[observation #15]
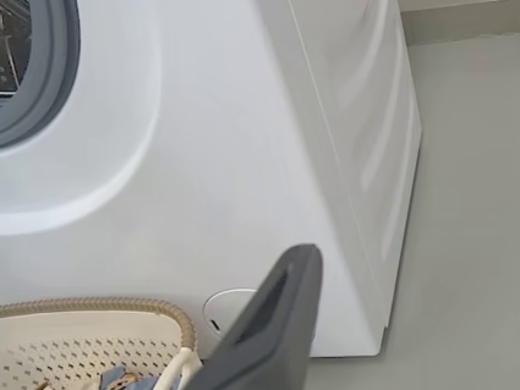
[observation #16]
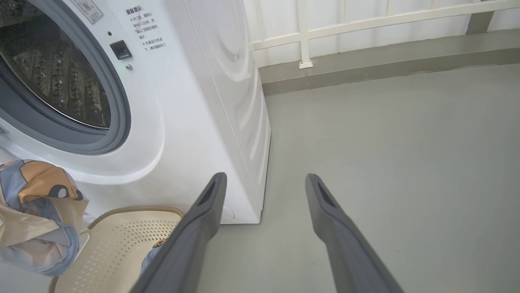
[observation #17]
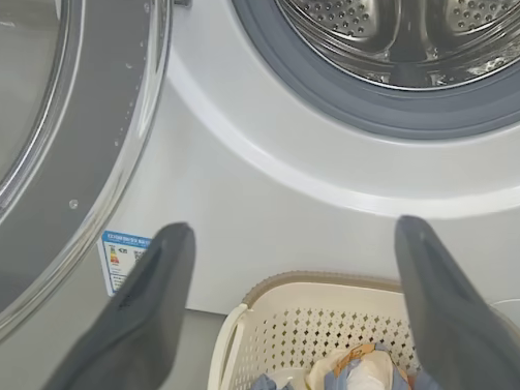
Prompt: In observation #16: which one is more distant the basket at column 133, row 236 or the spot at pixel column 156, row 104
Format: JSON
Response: {"answer": "basket at column 133, row 236"}

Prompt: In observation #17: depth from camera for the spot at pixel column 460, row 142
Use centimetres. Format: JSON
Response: {"answer_cm": 43.3}

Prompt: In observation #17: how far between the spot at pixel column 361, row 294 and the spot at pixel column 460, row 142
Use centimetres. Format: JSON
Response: {"answer_cm": 19.3}

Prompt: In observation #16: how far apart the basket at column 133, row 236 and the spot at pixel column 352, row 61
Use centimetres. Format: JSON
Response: {"answer_cm": 116.3}

